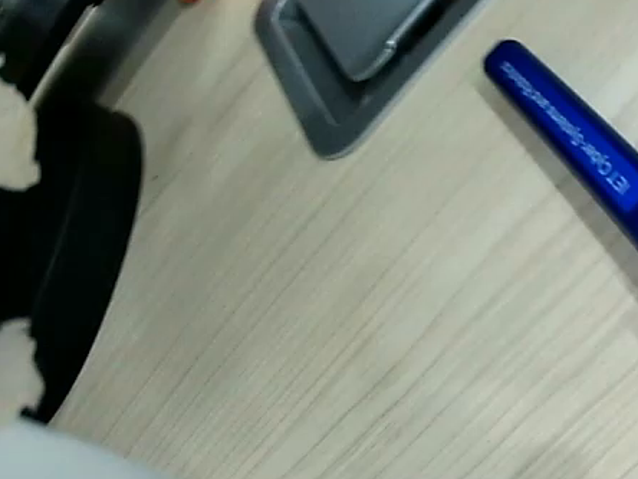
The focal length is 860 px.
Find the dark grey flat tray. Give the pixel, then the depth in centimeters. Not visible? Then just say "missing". <370, 25>, 25.2 cm
